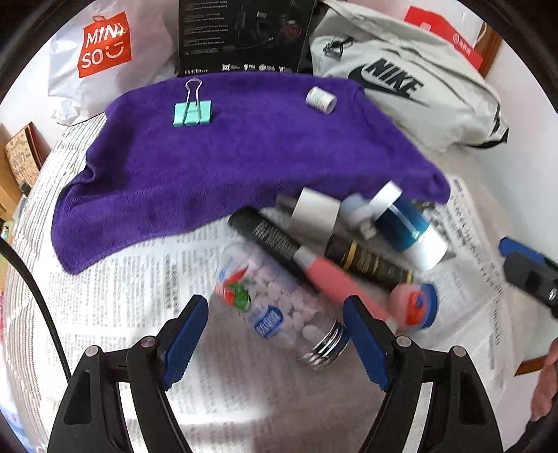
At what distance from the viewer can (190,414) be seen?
89 mm

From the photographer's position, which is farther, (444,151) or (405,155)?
(444,151)

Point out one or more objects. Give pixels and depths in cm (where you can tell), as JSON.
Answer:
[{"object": "small white roll", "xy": [321, 98], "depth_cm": 22.3}, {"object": "pink-and-black marker", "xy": [300, 258], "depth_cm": 12.8}, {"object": "white Miniso bag", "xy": [104, 45]}, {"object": "mint binder clip", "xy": [192, 112], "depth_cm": 19.0}, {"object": "purple towel", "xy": [243, 150], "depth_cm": 18.6}]

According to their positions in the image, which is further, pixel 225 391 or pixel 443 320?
pixel 443 320

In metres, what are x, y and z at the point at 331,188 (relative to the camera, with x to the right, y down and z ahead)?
(0.041, -0.039, 0.150)

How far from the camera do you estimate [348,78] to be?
0.807ft

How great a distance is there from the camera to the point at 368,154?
0.215m

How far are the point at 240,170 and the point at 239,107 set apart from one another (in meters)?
0.115

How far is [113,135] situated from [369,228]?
259mm

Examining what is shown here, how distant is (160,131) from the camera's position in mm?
188

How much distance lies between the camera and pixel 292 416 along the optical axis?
9.6 centimetres

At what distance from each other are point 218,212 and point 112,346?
0.122 metres

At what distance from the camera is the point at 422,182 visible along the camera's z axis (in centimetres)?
17.1

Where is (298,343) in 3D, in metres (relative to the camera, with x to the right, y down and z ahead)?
(0.011, 0.050, 0.097)

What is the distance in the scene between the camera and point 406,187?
171 mm

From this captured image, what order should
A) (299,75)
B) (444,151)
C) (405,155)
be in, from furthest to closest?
(444,151), (299,75), (405,155)

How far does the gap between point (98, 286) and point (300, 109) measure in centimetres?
28.8

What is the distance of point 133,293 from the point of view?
12.0cm
